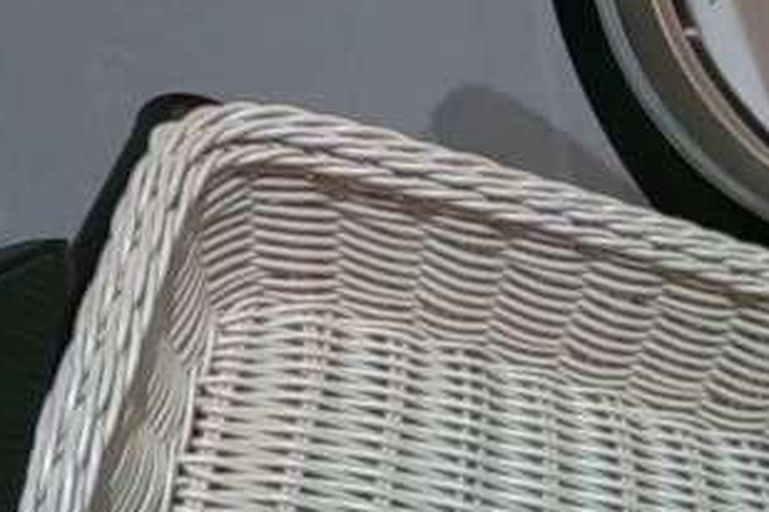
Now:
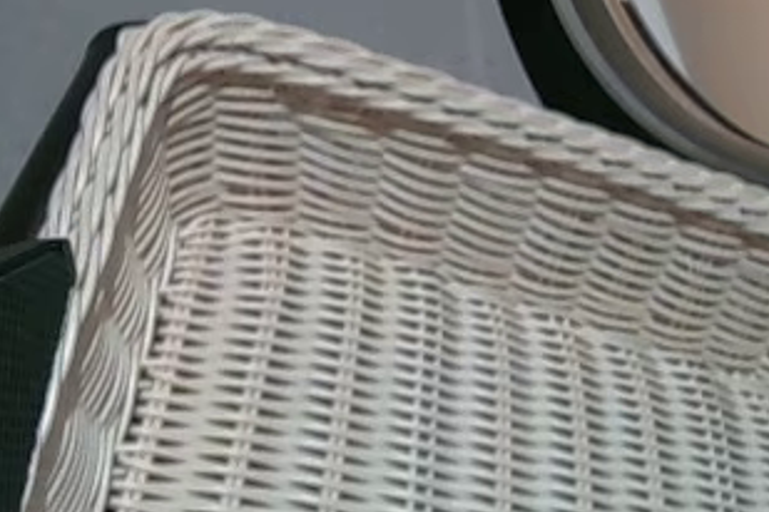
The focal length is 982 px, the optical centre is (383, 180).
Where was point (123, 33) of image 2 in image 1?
[156, 131]
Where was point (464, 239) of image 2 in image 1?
[510, 321]
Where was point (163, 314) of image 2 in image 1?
[201, 406]
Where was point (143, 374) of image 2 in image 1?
[180, 470]
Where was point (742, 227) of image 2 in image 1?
out of view
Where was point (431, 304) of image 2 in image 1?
[477, 387]
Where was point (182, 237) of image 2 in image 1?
[222, 324]
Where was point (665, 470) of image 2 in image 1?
out of view
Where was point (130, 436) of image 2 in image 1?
out of view
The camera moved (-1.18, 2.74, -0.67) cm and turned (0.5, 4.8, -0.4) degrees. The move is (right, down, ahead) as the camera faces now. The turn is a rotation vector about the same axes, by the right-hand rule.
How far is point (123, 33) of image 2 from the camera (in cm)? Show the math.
Same point in image 1: (156, 131)
Lens distortion: small
Without the rotation = (156, 131) rotated by (-0.5, -4.8, 0.4) degrees = (68, 137)
Parallax in y = 137 - 33 = 104 px
Pixels from centre = 137 - 180 = -43 px
Depth = (focal length * move down - pixels from centre * move ahead) / parallax = (982 * 2.74 - (-43) * (-0.67)) / 104 = (2690.68 - 28.81) / 104 = 2661.87 / 104 = 25.6 cm
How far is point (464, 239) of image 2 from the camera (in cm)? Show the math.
Same point in image 1: (510, 321)
Lens distortion: small
Without the rotation = (510, 321) rotated by (-0.5, -4.8, 0.4) degrees = (426, 329)
Parallax in y = 329 - 239 = 90 px
Pixels from centre = 329 - 180 = 149 px
Depth = (focal length * move down - pixels from centre * move ahead) / parallax = (982 * 2.74 - 149 * (-0.67)) / 90 = (2690.68 - (-99.83)) / 90 = 2790.51 / 90 = 31.0 cm
